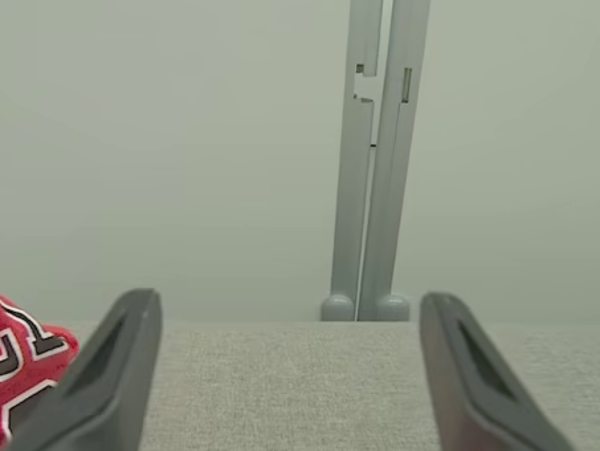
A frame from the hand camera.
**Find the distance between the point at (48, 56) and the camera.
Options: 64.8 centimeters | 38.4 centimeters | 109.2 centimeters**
64.8 centimeters

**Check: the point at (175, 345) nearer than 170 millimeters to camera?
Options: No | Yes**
No

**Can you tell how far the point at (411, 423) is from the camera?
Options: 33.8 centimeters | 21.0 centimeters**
33.8 centimeters

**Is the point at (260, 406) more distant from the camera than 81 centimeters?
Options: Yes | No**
No

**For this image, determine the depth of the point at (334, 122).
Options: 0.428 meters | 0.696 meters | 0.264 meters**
0.696 meters

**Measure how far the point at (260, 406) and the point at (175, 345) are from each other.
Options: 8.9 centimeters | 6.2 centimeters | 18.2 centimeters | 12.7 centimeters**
8.9 centimeters

